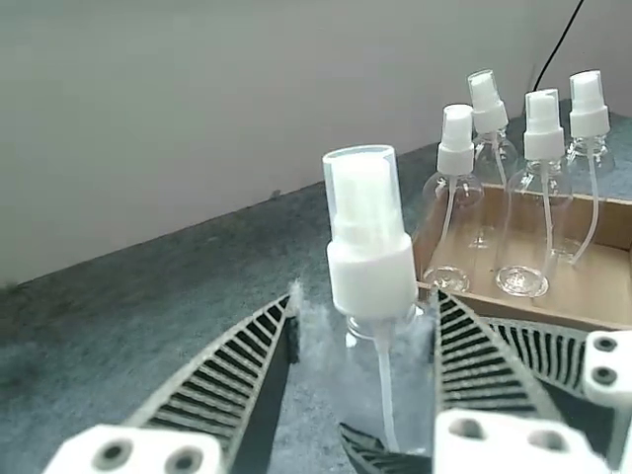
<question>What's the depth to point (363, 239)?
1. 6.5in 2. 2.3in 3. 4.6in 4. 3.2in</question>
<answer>3</answer>
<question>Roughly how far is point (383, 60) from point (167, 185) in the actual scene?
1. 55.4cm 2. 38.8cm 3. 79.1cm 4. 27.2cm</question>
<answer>4</answer>
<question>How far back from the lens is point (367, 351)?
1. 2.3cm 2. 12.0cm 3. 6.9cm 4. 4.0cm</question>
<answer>2</answer>
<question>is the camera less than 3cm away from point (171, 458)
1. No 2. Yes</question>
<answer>1</answer>
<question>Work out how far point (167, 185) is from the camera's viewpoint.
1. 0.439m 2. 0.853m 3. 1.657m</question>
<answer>1</answer>
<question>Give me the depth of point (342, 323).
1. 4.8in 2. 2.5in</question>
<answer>1</answer>
